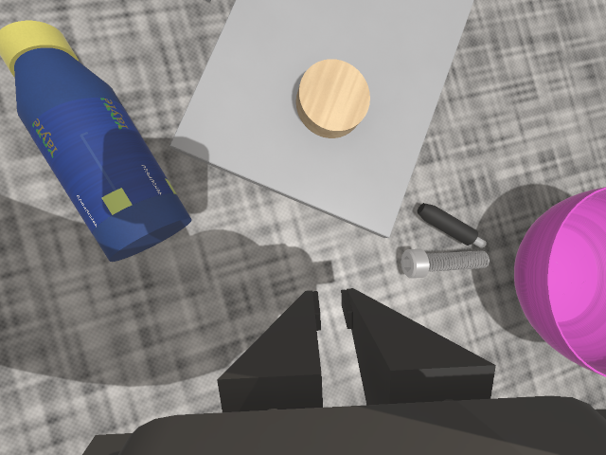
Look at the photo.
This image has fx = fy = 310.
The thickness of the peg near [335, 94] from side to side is 44mm.
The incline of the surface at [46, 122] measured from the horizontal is 19°.
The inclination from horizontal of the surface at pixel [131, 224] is 2°.
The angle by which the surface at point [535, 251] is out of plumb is 7°.
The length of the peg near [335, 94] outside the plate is 13mm.
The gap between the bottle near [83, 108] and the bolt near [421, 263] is 133mm.
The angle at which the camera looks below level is 80°.
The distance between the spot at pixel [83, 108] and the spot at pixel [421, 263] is 196mm.
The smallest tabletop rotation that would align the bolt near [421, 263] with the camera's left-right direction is 3°.
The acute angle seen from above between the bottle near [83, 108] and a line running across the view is 59°.
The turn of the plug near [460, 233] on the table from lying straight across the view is 28°.
